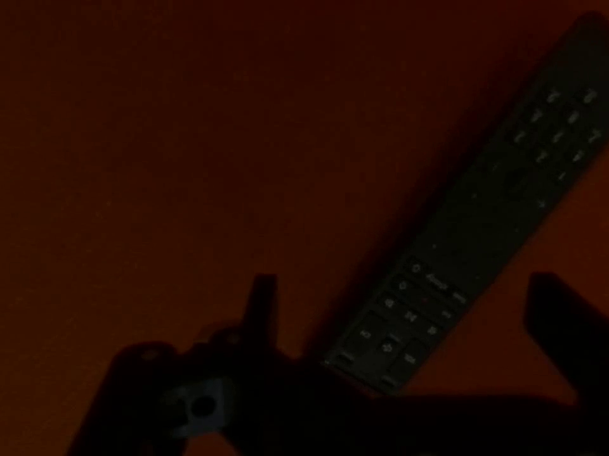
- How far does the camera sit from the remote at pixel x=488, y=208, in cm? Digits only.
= 19.9
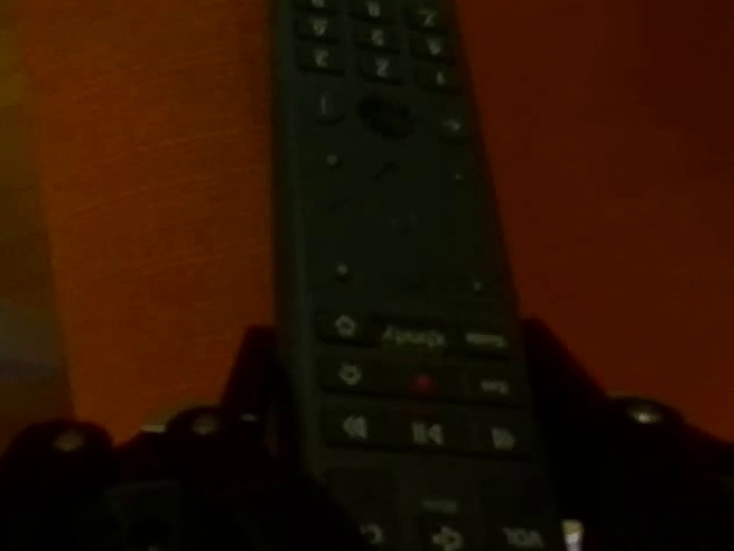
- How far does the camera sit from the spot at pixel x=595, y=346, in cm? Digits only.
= 40.6
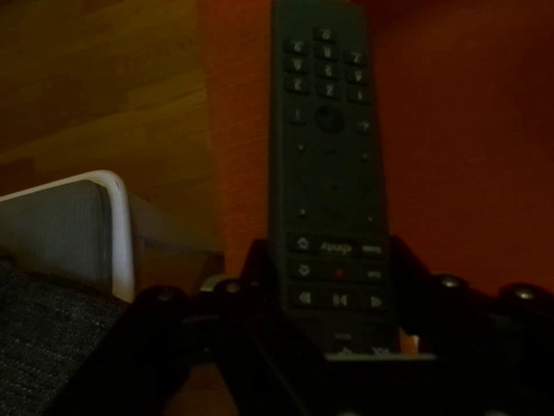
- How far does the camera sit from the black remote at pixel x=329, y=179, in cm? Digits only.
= 16.0
